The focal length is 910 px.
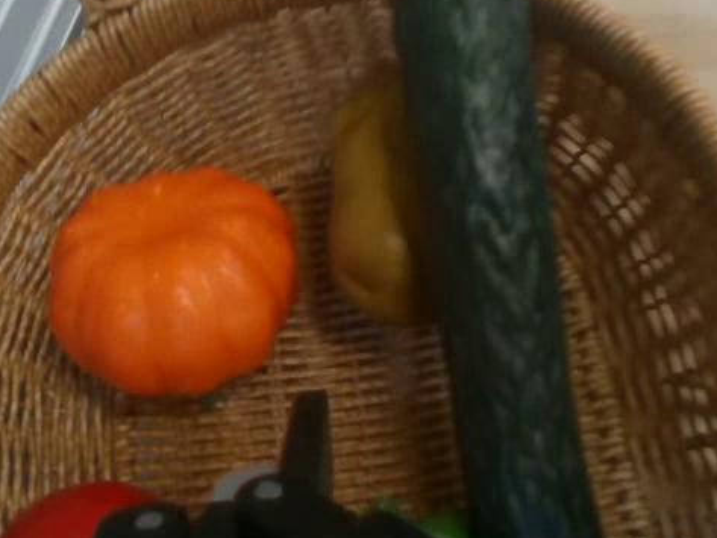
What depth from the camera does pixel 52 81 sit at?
1.017 ft

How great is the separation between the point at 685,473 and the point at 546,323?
0.08 metres

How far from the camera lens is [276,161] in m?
0.35

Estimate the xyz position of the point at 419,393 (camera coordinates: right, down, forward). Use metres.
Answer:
(0.021, 0.043, 0.314)

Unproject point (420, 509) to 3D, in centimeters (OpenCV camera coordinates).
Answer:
(2.0, 7.9, 30.0)

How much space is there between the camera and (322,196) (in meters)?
0.35

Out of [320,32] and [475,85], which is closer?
[475,85]

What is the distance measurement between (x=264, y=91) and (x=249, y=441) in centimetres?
12.9

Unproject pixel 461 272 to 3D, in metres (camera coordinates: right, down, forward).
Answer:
(0.027, 0.001, 0.244)

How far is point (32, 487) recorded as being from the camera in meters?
0.31

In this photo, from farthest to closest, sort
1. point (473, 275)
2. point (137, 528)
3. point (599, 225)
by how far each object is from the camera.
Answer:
point (599, 225), point (473, 275), point (137, 528)

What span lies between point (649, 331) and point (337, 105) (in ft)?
0.46

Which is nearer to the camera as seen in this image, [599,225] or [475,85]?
[475,85]

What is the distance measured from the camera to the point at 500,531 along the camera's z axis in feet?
0.77

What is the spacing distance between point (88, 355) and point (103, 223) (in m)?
0.04

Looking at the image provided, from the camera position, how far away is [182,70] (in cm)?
33.1

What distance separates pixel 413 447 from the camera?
0.31 meters

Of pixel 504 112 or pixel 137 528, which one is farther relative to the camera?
pixel 504 112

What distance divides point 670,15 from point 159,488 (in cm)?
25.5

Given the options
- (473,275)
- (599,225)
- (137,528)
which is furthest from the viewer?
(599,225)

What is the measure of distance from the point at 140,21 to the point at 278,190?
8.0 centimetres

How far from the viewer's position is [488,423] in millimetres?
239

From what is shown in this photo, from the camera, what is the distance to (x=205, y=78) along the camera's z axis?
33.5 centimetres
